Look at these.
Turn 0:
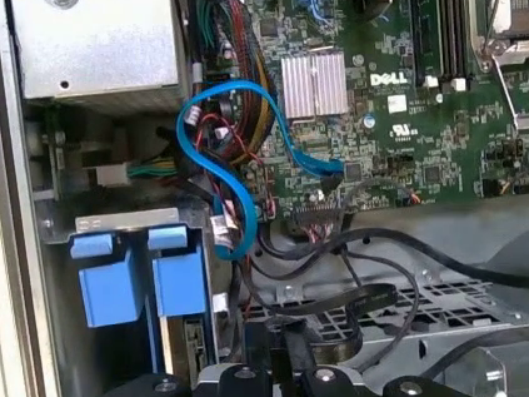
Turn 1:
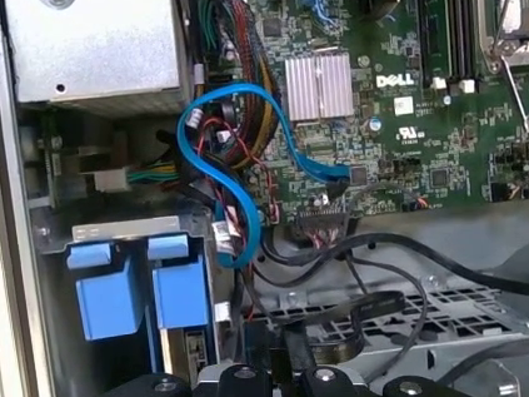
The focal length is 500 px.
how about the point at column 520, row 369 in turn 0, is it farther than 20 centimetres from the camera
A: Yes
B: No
A
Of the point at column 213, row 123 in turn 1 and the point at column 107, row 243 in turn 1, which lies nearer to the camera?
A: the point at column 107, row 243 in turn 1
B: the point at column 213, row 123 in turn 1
A
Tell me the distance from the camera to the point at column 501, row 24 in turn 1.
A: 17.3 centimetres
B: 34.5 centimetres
B
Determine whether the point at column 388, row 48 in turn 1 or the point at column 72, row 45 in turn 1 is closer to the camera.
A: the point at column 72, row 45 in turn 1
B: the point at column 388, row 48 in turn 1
A
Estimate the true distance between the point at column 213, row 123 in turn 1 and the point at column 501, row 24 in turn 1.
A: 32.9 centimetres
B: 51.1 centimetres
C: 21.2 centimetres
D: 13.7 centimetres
C
